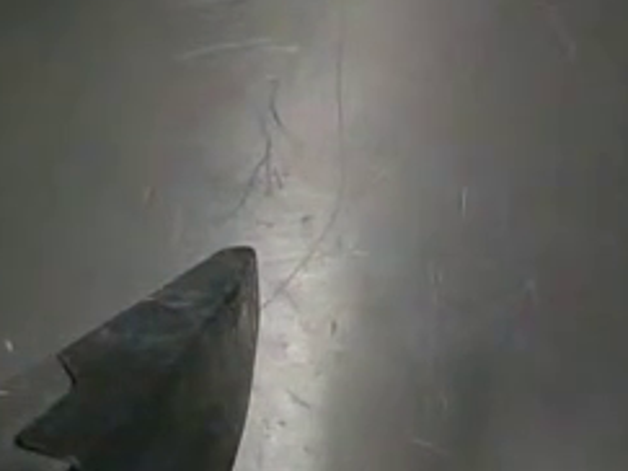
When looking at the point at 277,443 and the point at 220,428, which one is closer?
the point at 220,428

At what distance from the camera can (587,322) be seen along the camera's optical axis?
32.0 centimetres

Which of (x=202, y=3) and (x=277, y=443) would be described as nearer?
(x=277, y=443)

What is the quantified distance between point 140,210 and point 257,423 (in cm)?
9.6

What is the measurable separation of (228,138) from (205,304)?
26.5 centimetres

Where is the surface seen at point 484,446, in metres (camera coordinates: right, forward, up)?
(0.064, 0.318, -0.078)

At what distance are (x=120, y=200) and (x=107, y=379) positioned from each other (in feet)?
0.933

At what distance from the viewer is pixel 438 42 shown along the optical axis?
1.131ft

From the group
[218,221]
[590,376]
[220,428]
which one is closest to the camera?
[220,428]

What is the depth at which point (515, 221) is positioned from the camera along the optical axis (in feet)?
1.080

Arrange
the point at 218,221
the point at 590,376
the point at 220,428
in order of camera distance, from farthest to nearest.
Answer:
the point at 218,221 > the point at 590,376 > the point at 220,428

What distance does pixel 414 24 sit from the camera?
34.7 cm

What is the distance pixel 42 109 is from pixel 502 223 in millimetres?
195

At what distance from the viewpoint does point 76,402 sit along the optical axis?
70mm

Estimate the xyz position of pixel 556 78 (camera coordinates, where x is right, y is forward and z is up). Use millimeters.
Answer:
(100, 336, 64)

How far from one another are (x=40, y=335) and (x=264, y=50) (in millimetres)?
144

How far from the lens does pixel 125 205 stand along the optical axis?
0.350 m

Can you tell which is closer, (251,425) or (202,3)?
(251,425)

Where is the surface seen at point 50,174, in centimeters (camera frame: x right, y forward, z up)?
(-10.6, 35.6, 2.6)

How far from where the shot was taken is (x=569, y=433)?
0.314m

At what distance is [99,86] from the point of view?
0.360m

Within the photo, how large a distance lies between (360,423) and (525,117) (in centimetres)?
13.6

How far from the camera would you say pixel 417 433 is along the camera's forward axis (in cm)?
32.2
